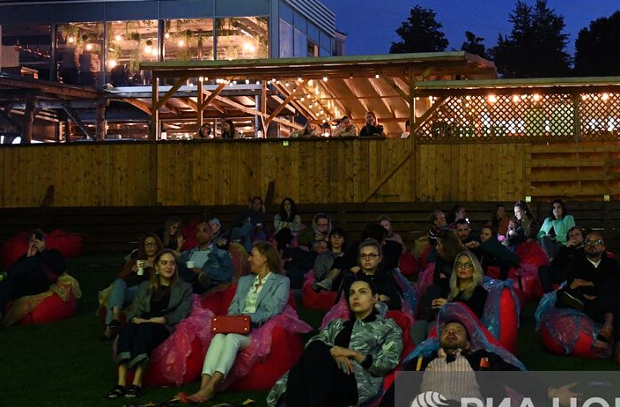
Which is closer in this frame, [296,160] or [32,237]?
[32,237]

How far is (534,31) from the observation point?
67.5 metres

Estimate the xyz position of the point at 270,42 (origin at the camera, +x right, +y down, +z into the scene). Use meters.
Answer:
(-1.21, -5.00, 29.55)

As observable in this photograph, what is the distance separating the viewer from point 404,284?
9545 millimetres

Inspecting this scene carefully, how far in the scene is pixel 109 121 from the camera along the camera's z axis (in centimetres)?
3248

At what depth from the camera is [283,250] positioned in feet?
44.9

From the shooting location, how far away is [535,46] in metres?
66.9

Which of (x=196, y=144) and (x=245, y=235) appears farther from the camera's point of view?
(x=196, y=144)

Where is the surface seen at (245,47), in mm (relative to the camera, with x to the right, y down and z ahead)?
(-2043, -4974, 30317)

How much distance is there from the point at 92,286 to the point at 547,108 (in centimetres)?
1032

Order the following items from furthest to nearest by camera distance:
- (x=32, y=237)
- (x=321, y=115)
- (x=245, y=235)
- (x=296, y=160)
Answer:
(x=321, y=115)
(x=296, y=160)
(x=245, y=235)
(x=32, y=237)

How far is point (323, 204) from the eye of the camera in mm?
18882

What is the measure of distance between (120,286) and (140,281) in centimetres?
20

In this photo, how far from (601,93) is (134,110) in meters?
16.8

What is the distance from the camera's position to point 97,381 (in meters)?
8.33

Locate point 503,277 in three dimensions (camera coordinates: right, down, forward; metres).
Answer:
(2.13, 0.81, 10.40)

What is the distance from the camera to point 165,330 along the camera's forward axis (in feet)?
26.6

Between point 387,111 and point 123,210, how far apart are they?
337 inches

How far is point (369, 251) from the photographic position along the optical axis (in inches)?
292

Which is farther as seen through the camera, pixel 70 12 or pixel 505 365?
pixel 70 12

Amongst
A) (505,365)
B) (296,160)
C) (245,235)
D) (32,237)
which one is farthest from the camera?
(296,160)

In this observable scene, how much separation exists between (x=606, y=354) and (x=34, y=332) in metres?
6.27

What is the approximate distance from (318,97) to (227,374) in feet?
57.4
